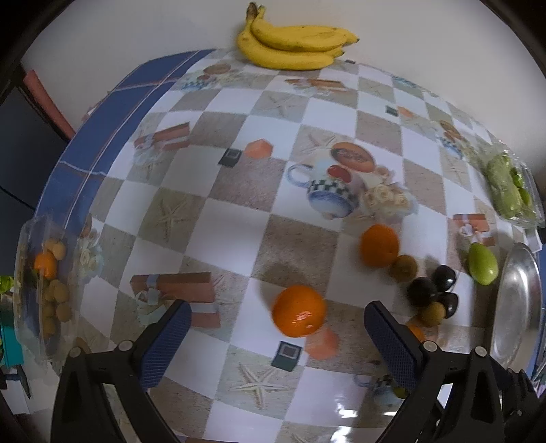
- Is the breadth of the orange near (298, 312) smaller than 16mm? Answer yes or no.
- No.
- What depth does the camera see the orange near (298, 312) at? Use mm.
- Around 139mm.
